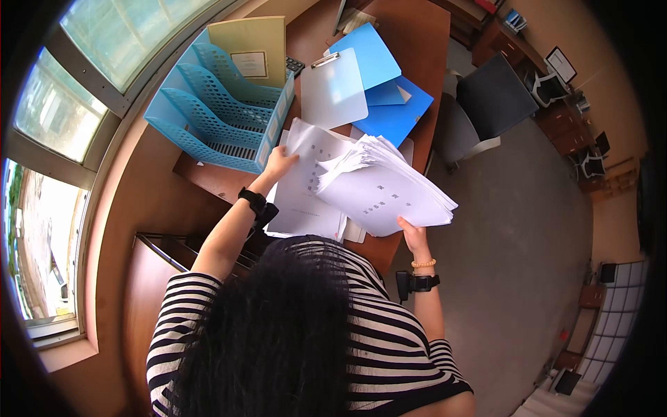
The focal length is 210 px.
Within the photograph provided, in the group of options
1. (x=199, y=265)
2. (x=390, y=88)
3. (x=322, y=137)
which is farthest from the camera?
(x=390, y=88)

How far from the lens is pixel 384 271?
2.056 ft

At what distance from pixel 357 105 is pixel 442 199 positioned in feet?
1.25

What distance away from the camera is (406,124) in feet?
2.07

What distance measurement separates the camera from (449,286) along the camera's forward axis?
1.42 meters

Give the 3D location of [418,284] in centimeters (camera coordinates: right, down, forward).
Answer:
(20.4, 17.6, 43.3)

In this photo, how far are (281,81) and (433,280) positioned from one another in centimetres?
69.5

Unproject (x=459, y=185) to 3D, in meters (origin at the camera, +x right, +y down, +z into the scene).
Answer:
(1.100, -0.183, 1.539)

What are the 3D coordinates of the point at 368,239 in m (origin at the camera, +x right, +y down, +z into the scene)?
(0.119, 0.097, 0.622)

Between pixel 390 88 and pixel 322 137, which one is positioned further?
pixel 390 88

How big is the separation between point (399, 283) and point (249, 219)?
359mm

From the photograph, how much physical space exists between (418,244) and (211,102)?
693 millimetres

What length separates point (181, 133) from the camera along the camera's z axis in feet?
1.31

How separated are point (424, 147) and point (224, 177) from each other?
696 mm

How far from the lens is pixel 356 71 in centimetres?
57.6

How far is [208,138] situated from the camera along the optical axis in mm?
609

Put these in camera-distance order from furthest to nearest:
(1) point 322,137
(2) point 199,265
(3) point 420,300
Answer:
1. (1) point 322,137
2. (3) point 420,300
3. (2) point 199,265

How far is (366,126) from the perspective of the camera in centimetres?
63.2

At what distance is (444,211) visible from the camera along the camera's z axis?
0.35 meters

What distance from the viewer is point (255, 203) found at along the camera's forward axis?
1.328 ft

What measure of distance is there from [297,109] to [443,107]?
109.4 centimetres

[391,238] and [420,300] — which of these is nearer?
[420,300]
